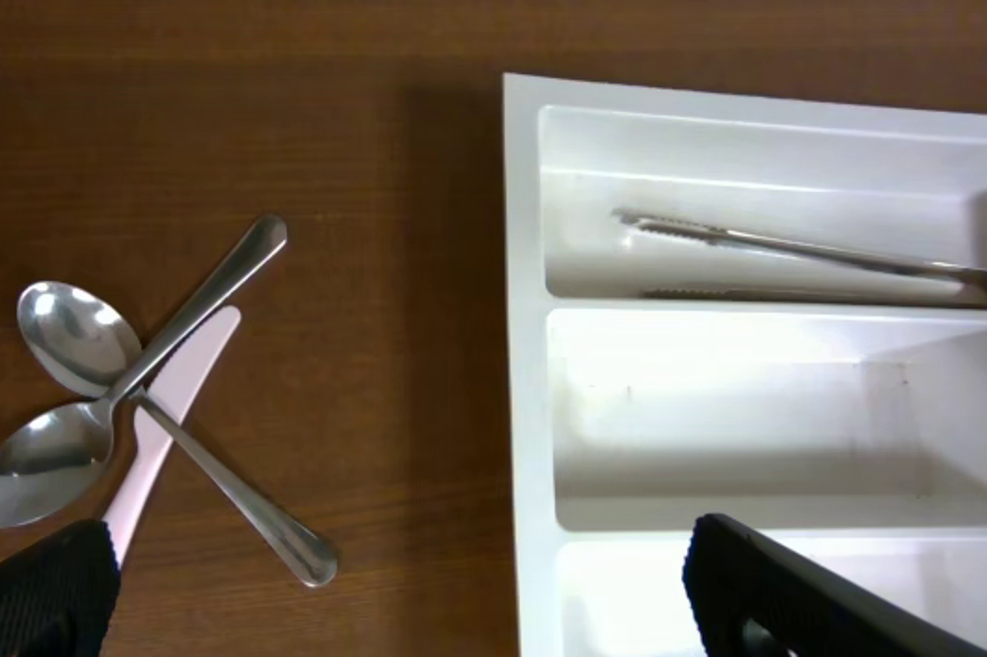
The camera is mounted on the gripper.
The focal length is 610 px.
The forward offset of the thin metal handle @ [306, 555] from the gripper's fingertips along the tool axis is 0.14m.
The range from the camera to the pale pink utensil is 0.29m.
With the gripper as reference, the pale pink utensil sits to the left.
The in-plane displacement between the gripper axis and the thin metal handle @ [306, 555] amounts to 0.05m to the left and 0.14m down.
